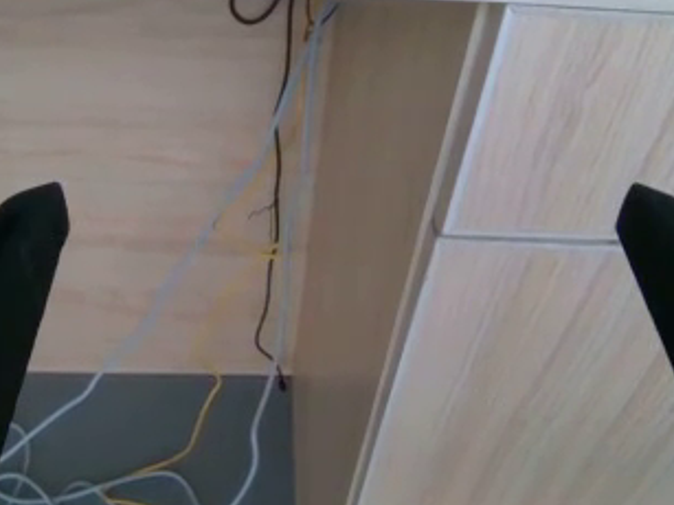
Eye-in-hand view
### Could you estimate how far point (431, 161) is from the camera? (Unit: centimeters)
Roughly 37 centimeters.

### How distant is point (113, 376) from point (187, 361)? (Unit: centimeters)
About 12 centimeters apart.

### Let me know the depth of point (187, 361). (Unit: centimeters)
120 centimeters or so.

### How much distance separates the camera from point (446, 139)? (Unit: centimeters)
The depth is 35 centimeters.

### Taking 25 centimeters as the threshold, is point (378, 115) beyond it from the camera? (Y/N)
Y

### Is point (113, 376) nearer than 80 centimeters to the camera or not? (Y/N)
N

